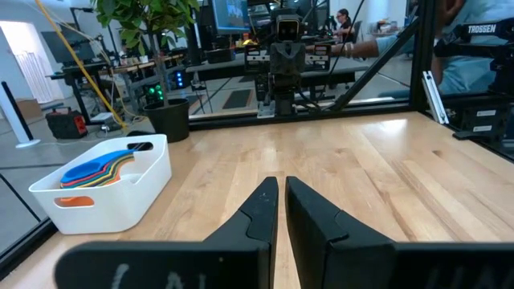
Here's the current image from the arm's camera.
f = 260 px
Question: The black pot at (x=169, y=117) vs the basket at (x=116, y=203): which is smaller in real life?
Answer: The black pot.

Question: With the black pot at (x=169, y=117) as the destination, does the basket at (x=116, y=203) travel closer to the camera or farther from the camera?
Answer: Farther.

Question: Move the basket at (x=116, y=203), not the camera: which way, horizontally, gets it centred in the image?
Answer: Right.

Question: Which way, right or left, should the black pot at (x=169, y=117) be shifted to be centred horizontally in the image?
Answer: Right.

